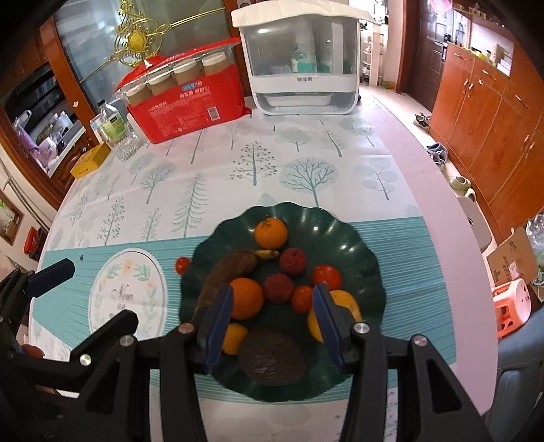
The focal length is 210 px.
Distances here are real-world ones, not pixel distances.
The distance of pixel x=201, y=352 from pixel x=268, y=374 is about 0.124 meters.
From the look of it, pixel x=301, y=329 is 0.210 meters from the camera.
Measured from the camera, the closer of pixel x=372, y=170 and pixel x=400, y=76 is pixel x=372, y=170.
distance from pixel x=279, y=69 to pixel x=400, y=76 is roughly 2.950 meters
As the crow flies, pixel x=367, y=85 to pixel x=372, y=170 is 2.963 meters.
From the look of it, pixel x=268, y=374 is 0.157 meters from the camera.
The difference in camera distance, pixel x=279, y=69 minus pixel x=201, y=352, is 0.281 meters.
